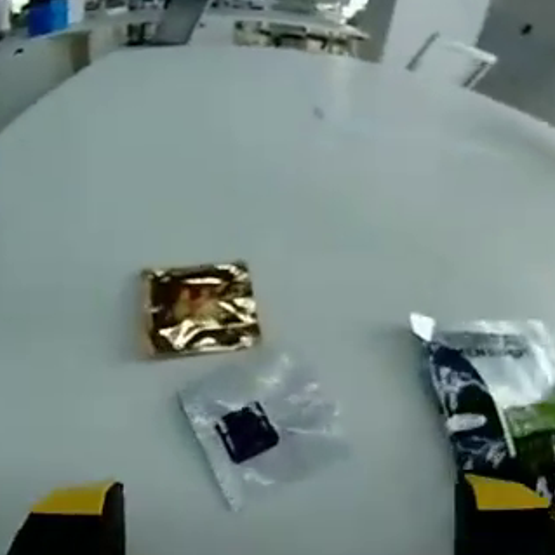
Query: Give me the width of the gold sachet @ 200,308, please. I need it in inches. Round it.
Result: Maybe 2 inches.
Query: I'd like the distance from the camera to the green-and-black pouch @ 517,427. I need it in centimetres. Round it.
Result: Somewhere near 16 centimetres.
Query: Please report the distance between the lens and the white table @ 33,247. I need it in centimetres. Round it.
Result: Depth: 21 centimetres.
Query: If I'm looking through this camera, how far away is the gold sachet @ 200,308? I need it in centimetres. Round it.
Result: Roughly 19 centimetres.
